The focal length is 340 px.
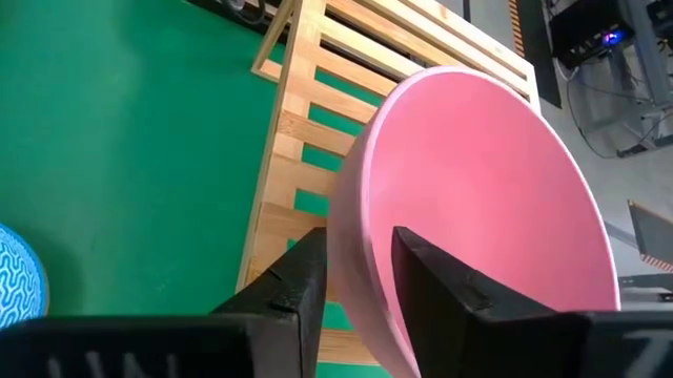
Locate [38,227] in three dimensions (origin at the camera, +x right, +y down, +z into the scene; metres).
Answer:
(-0.217, 0.028, 0.249)

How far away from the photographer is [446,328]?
70 millimetres

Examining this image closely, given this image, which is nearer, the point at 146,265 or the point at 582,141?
the point at 146,265

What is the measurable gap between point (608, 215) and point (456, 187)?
288.2 cm

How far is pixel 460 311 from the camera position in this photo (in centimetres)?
6.4

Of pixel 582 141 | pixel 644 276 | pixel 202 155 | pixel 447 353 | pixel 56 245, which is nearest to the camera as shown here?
pixel 447 353

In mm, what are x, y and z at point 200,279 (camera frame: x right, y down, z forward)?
(-114, 78, 292)

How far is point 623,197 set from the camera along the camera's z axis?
2.571 meters

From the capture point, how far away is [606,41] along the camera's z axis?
240.7 cm

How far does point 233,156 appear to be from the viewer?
0.338 metres

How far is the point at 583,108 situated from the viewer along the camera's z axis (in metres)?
2.670

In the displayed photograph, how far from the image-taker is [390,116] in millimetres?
141

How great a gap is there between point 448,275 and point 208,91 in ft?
1.086

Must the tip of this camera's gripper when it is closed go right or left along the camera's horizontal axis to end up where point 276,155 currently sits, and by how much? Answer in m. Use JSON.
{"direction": "left", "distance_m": 0.039}

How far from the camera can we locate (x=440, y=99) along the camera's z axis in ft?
0.501

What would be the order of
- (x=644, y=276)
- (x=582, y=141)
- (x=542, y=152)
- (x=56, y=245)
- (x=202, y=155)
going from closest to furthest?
(x=542, y=152) < (x=56, y=245) < (x=202, y=155) < (x=644, y=276) < (x=582, y=141)

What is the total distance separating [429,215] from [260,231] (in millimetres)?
88

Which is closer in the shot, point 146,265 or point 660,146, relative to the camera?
point 146,265

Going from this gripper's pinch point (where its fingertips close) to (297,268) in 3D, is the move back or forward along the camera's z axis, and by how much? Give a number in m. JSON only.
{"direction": "back", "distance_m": 0.033}

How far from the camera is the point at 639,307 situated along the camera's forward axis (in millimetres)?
2226

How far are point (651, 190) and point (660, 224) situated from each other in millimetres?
294

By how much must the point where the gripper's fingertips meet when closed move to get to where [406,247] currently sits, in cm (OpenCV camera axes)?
(0.9, -0.3, -1.8)

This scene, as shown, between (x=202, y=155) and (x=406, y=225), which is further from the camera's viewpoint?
(x=202, y=155)

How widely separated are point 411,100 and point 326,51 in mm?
90

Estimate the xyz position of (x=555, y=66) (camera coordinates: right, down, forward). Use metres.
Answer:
(1.745, -0.963, 2.665)

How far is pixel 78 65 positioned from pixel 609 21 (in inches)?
124.40

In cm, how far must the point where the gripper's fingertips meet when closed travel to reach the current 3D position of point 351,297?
1.8
